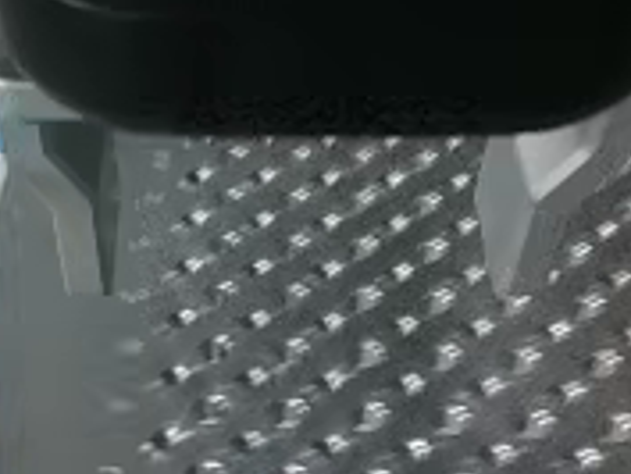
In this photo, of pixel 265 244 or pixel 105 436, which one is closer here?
pixel 105 436

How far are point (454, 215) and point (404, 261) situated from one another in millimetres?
26

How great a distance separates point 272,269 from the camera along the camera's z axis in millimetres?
312

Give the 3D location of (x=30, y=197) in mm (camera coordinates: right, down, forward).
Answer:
(-89, -12, 331)

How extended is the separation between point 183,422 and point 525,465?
0.275 feet

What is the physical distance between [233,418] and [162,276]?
54mm

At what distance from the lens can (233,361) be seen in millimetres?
287

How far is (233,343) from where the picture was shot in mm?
292

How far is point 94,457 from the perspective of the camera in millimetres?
264

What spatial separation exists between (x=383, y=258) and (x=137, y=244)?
0.07 meters

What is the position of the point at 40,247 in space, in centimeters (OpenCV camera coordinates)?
(-8.1, 0.3, 31.6)

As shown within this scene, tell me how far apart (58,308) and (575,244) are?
0.492ft

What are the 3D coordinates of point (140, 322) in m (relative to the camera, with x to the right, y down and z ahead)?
(-0.048, 0.024, 0.295)

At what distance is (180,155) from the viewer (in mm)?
347

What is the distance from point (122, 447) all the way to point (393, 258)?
9.7 centimetres

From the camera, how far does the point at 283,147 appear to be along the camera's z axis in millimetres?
349

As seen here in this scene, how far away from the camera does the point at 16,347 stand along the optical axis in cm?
28.8

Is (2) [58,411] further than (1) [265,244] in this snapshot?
No

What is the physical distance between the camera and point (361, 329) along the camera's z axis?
0.30 meters

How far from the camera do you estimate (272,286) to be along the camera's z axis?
1.004 ft
